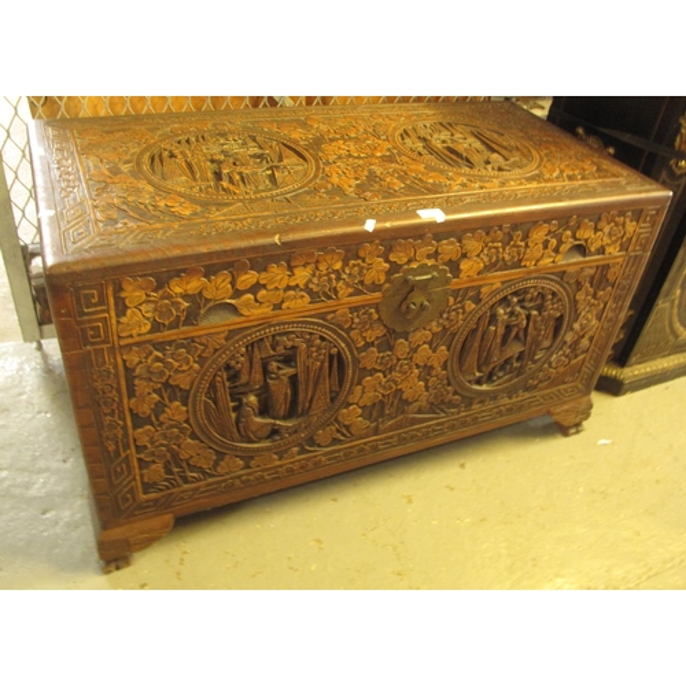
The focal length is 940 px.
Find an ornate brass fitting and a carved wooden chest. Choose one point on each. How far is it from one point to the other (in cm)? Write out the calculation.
Ornate brass fitting: at (415, 297), depth ≈ 145.3 cm
Carved wooden chest: at (323, 290), depth ≈ 139.5 cm
Gap across the image ≈ 14.2 cm
Depth gap = 145.3 − 139.5 = 5.8 cm
Distance = √(gap across the image² + depth gap²) = √(14.2² + 5.8²) = 15.3 cm
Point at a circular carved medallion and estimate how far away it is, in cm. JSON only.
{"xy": [227, 165], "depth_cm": 147.8}
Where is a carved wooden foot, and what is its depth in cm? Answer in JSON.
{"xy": [131, 539], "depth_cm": 149.6}
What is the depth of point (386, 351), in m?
1.512
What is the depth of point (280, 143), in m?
1.563
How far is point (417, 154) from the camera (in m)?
1.577
